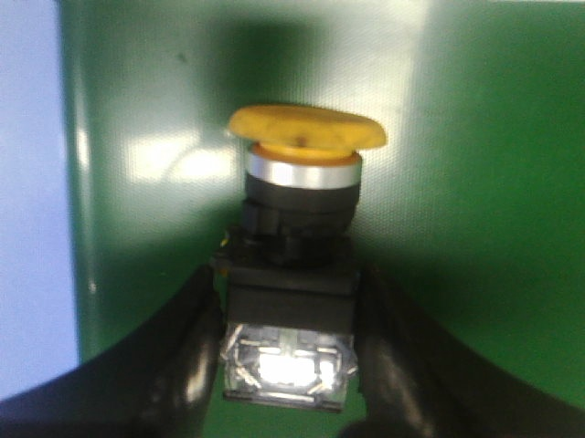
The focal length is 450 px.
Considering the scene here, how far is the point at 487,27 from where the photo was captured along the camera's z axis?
12.1cm

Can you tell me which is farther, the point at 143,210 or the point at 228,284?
the point at 143,210

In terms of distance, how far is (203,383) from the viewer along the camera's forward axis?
0.313 ft

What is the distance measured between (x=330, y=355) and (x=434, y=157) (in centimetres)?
6.2

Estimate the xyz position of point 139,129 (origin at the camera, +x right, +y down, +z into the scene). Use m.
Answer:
(-0.044, -0.020, 0.130)

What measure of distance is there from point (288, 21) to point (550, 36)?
7.0 cm

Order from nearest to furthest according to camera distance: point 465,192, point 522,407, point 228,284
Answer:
point 522,407
point 228,284
point 465,192

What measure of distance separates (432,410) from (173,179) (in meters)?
0.09

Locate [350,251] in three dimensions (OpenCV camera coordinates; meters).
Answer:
(0.015, 0.014, 0.120)

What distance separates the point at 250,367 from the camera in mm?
114

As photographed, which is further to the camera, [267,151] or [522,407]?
[267,151]

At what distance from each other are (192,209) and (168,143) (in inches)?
0.81

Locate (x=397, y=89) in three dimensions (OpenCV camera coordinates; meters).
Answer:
(0.029, -0.030, 0.124)

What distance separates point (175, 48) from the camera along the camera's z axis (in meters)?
0.12

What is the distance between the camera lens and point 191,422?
0.294 ft

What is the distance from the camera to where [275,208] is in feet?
0.35

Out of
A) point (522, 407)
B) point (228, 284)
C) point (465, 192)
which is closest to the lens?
point (522, 407)

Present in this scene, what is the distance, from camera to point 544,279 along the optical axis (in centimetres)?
13.8

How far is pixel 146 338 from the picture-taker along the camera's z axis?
0.08 m

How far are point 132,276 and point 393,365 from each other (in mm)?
88

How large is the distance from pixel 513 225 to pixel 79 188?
130 mm

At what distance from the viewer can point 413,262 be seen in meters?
0.14
